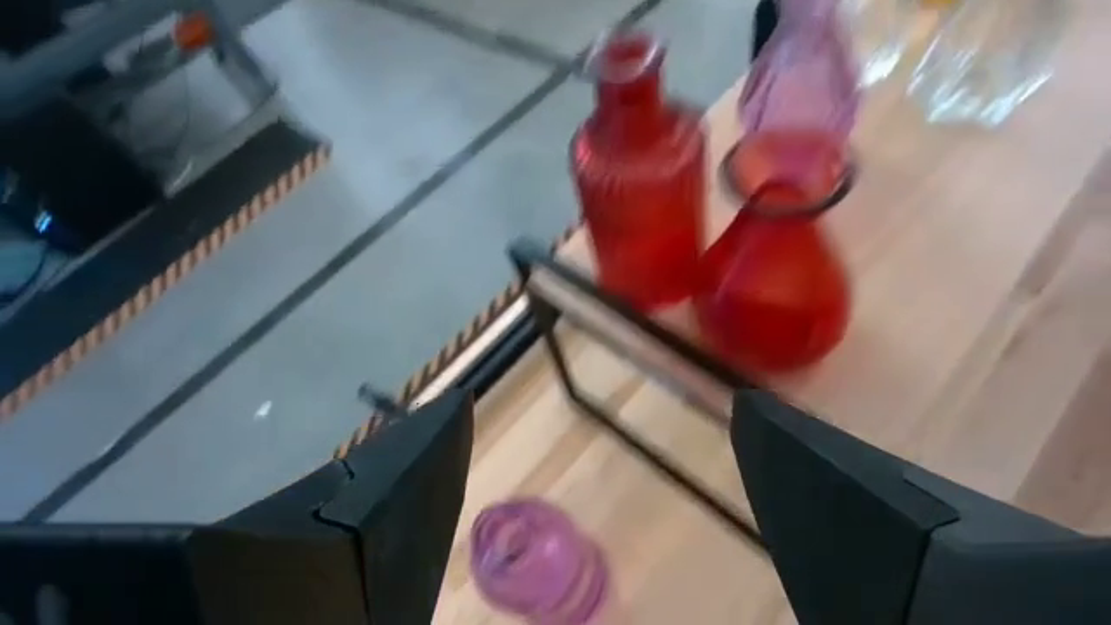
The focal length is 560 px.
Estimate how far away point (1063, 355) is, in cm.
36.8
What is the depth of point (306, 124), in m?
2.345
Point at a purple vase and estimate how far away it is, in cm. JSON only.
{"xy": [539, 563], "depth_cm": 27.3}
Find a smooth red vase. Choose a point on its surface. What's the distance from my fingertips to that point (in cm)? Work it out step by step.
Where the fingertips would meet: at (611, 416), depth ≈ 11.0 cm
Smooth red vase: at (637, 144), depth ≈ 21.9 cm
Ahead = object depth − fingertip depth = 21.9 − 11.0 = 10.9 cm
Right of the fingertips ≈ 2.1 cm
Down from the fingertips ≈ -8.6 cm
Distance = √(ahead² + right² + down²) = √(10.9² + 2.1² + (-8.6)²) = 14.0 cm
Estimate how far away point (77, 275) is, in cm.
211.4
